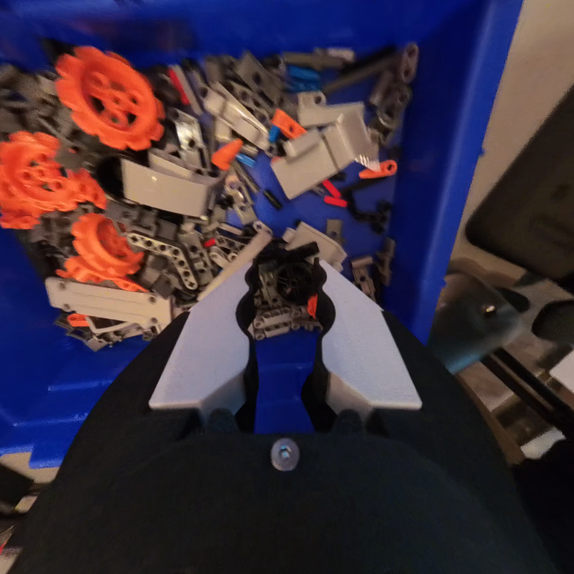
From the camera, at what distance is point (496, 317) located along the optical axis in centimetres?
20.3

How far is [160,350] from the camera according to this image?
0.078 m

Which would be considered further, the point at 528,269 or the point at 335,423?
the point at 528,269

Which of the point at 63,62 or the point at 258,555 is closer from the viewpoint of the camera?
the point at 258,555

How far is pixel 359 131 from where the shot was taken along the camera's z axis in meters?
0.133

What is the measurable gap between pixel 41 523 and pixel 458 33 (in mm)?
504

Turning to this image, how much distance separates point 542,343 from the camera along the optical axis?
1236mm

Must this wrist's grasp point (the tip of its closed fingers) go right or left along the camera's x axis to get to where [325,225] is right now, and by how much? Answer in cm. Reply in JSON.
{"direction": "right", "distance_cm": 2.9}

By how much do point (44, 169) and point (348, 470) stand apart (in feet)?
0.643

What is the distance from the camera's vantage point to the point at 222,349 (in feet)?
0.253

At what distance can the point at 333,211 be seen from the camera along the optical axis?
0.174 m

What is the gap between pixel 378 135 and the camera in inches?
5.72

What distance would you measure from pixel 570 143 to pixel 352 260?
0.476 ft

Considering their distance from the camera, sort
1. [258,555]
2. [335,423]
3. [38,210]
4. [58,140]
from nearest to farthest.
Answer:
[258,555]
[335,423]
[58,140]
[38,210]

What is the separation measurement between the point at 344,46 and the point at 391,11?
2.8 centimetres

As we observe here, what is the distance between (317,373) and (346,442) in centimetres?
2.3

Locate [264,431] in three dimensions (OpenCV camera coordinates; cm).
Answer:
(-1.4, 8.8, 14.6)

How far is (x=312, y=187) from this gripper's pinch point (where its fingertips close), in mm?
55

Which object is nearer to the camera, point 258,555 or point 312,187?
point 258,555

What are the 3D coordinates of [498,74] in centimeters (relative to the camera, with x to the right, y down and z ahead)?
(9.0, -9.0, 10.2)

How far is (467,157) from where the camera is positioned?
0.117 metres

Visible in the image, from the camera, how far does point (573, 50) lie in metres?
0.139

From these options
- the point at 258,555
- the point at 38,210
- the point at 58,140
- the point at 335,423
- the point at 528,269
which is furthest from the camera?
the point at 528,269

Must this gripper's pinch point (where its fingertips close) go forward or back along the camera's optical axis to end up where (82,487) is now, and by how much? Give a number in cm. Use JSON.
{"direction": "back", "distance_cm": 10.4}

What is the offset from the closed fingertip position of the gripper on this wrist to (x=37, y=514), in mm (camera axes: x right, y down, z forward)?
(-264, 256, 103)

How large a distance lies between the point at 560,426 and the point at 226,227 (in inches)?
14.90

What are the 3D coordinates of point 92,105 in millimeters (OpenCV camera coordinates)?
(-89, -83, 110)
